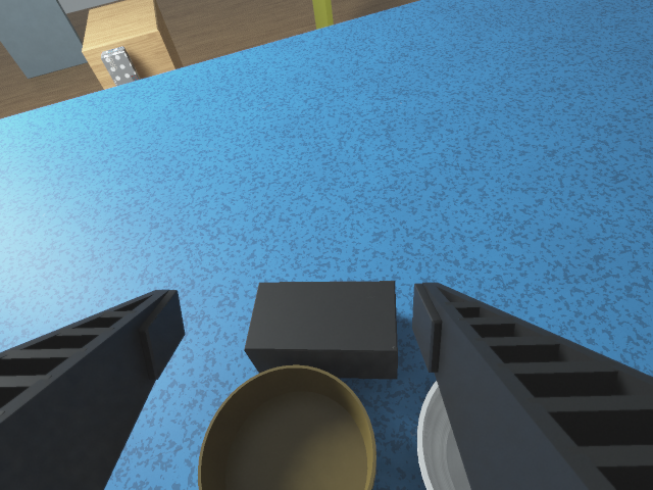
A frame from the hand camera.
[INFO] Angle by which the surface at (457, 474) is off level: 0 degrees
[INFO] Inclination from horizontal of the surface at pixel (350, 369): 90 degrees
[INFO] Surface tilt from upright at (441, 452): 53 degrees
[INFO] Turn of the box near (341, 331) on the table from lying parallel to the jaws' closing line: 5 degrees
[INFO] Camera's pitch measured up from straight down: 41 degrees
